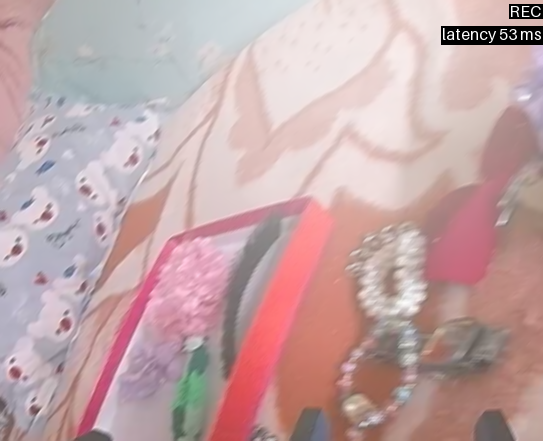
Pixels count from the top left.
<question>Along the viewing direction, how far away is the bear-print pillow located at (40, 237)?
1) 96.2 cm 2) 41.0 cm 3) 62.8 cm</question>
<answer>3</answer>
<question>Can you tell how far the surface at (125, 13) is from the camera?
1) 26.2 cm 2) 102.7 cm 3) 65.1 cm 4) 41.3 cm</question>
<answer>3</answer>
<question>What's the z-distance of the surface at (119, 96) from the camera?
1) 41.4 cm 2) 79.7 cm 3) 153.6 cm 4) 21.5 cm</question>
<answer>2</answer>
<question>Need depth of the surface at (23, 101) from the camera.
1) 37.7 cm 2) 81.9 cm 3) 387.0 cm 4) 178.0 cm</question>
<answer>2</answer>
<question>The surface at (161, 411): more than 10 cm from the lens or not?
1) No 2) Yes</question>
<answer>2</answer>
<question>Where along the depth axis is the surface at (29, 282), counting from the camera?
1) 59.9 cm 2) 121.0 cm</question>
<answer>1</answer>
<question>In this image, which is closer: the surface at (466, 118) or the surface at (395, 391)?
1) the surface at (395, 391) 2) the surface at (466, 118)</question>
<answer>1</answer>
